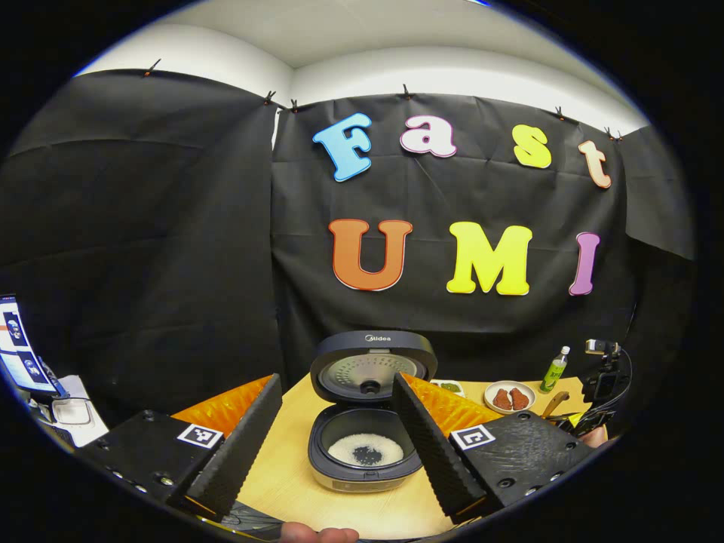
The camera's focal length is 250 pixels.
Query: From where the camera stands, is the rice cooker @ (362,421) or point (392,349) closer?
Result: The nearer one is point (392,349).
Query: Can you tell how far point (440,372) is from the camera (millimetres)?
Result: Point (440,372) sits about 837 mm away.
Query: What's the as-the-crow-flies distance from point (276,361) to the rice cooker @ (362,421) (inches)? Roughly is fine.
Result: Around 27 in, point to point.
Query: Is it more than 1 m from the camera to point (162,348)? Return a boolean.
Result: false
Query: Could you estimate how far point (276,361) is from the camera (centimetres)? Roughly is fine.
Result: Looks like 98 cm.
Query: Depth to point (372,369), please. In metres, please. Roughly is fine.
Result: I'd say 0.40 m.
